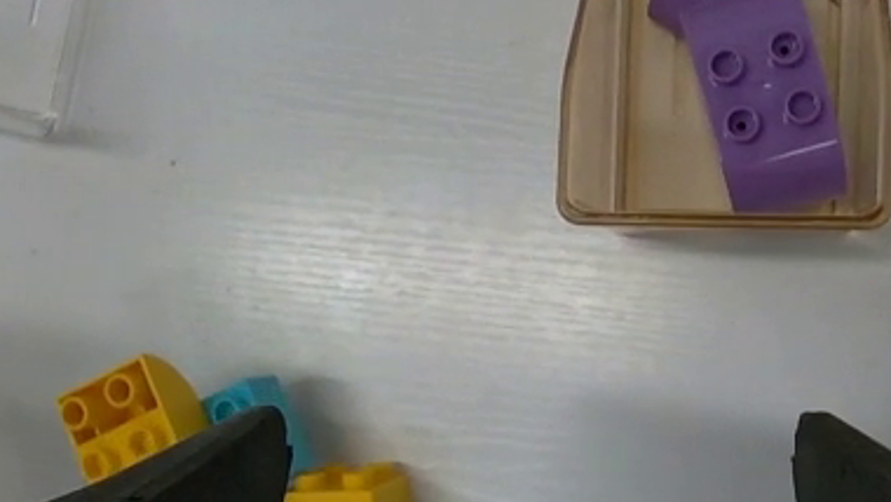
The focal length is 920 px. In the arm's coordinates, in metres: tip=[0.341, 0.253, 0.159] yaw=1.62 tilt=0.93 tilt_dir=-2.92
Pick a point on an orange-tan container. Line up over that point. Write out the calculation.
Orange-tan container: pixel (636, 139)
Going straight down, the gripper lands at: (656, 396)
Gap right in the picture ≈ -0.006 m
Gap up in the picture ≈ 0.080 m
Picture right, in the arm's axes = (cos(yaw), sin(yaw)) = (cos(1.62), sin(1.62)) = (-0.049, 0.999)
Picture up, in the arm's axes = (-sin(yaw), cos(yaw)) = (-0.999, -0.049)
Move = gap right * picture right + gap up * picture up = -0.006 * (-0.049, 0.999) + 0.080 * (-0.999, -0.049) = (-0.080, -0.010) m
Goal = tip + move = (0.341, 0.253) + (-0.080, -0.010) = (0.261, 0.243) m
Length of the move = sqrt((-0.080)^2 + (-0.010)^2) = 0.081 m
Lined up to begin with (within 0.02 m)? 0.081 >= 0.02, so no
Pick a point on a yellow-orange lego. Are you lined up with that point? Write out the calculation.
Yellow-orange lego: pixel (132, 414)
Going straight down, the gripper lands at: (656, 396)
Gap right in the picture ≈ -0.140 m
Gap up in the picture ≈ -0.005 m
Picture right, in the arm's axes = (cos(yaw), sin(yaw)) = (cos(1.62), sin(1.62)) = (-0.049, 0.999)
Picture up, in the arm's axes = (-sin(yaw), cos(yaw)) = (-0.999, -0.049)
Move = gap right * picture right + gap up * picture up = -0.140 * (-0.049, 0.999) + (-0.005) * (-0.999, -0.049) = (0.012, -0.140) m
Goal = tip + move = (0.341, 0.253) + (0.012, -0.140) = (0.353, 0.113) m
Length of the move = sqrt(0.012^2 + (-0.140)^2) = 0.141 m
Lined up (within 0.02 m)? 0.141 >= 0.02, so no
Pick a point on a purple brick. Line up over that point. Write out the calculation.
Purple brick: pixel (756, 62)
Going straight down, the gripper lands at: (656, 396)
Gap right in the picture ≈ 0.032 m
Gap up in the picture ≈ 0.090 m
Picture right, in the arm's axes = (cos(yaw), sin(yaw)) = (cos(1.62), sin(1.62)) = (-0.049, 0.999)
Picture up, in the arm's axes = (-sin(yaw), cos(yaw)) = (-0.999, -0.049)
Move = gap right * picture right + gap up * picture up = 0.032 * (-0.049, 0.999) + 0.090 * (-0.999, -0.049) = (-0.091, 0.028) m
Goal = tip + move = (0.341, 0.253) + (-0.091, 0.028) = (0.250, 0.281) m
Length of the move = sqrt((-0.091)^2 + 0.028^2) = 0.095 m
Lined up to begin with (within 0.02 m)? 0.095 >= 0.02, so no
